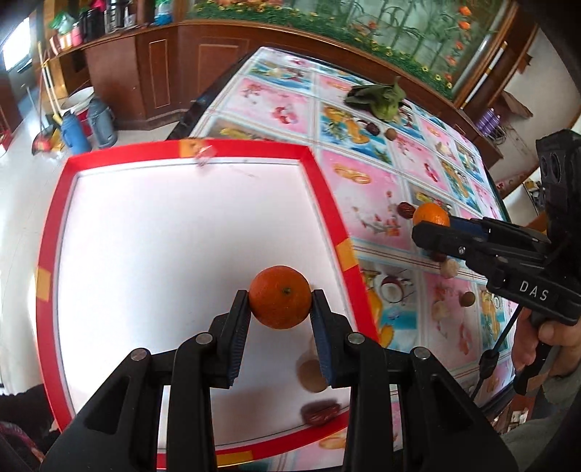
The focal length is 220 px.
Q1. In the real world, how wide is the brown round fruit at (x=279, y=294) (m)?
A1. 0.031 metres

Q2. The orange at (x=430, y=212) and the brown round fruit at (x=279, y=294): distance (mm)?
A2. 119 millimetres

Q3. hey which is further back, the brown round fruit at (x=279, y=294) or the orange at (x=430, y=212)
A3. the orange

